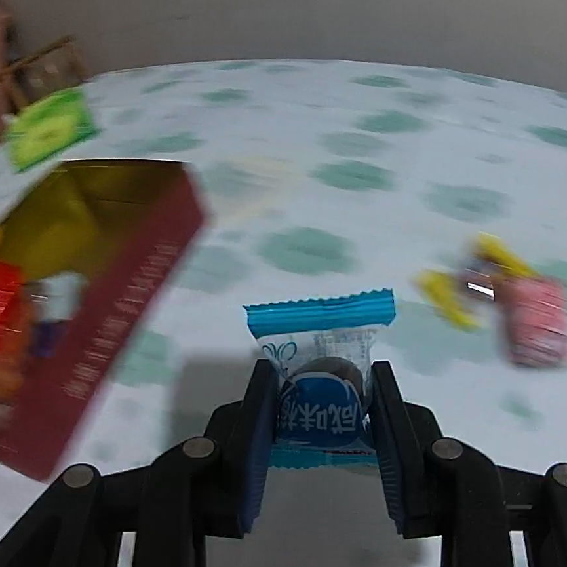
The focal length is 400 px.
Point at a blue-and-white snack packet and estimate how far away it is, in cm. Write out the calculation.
Pixel: (315, 342)
Edges: (319, 298), (339, 464)
Apparent span = √((339 - 319)² + (464 - 298)²) = 167 px
Physical span ≈ 4.8 cm
Distance = focal length × physical span / apparent span = 400 × 4.8 / 167 = 11.5 cm
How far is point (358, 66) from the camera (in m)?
0.513
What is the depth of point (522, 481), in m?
0.068
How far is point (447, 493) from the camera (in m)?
0.067
